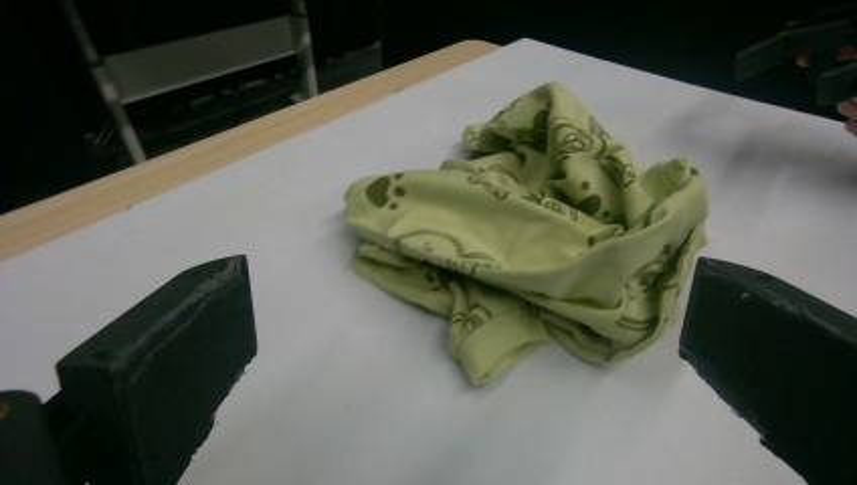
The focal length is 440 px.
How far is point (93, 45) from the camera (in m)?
1.26
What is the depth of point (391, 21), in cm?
162.2
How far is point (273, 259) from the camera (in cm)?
30.1
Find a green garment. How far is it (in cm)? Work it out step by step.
Location: (536, 239)
Edges: (421, 306), (692, 165)
Size in the image = sqrt((692 - 421)**2 + (306 - 165)**2) = 305 px
Physical size ~ 17.3 cm
Depth = focal length * physical size / size in the image = 440 * 17.3 / 305 = 25.0 cm
